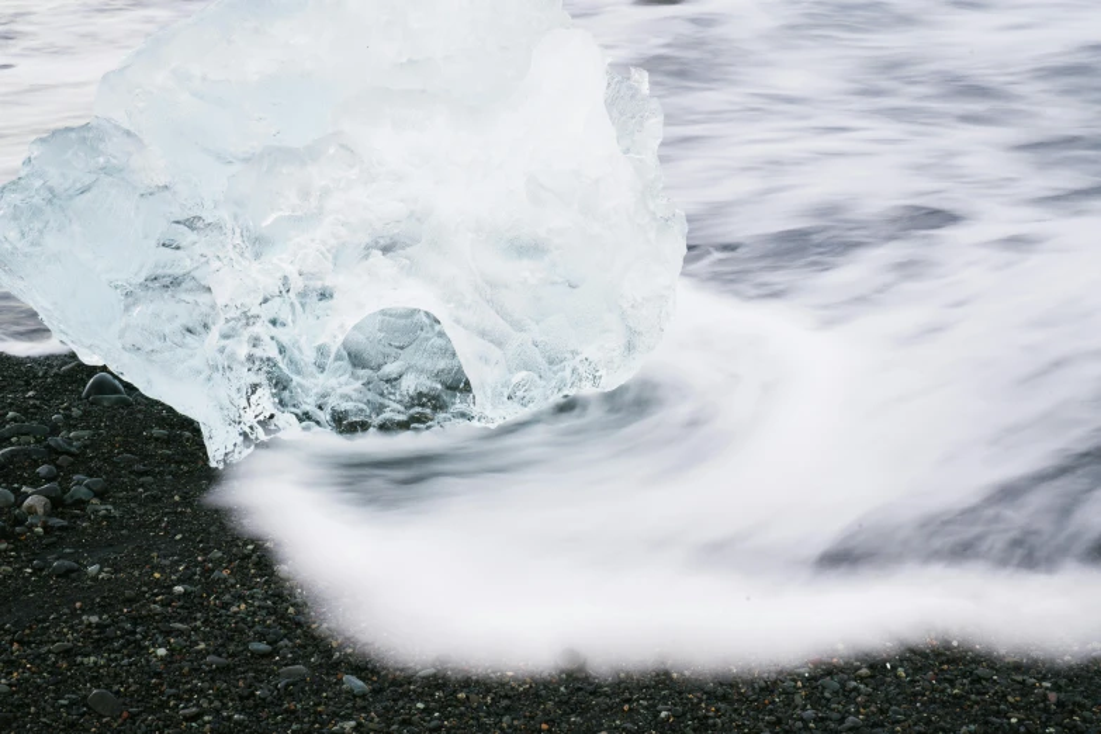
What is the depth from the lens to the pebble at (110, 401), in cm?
349.4
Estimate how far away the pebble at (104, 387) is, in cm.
354.3
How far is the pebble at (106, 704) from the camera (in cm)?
227.5
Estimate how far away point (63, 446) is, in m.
3.18
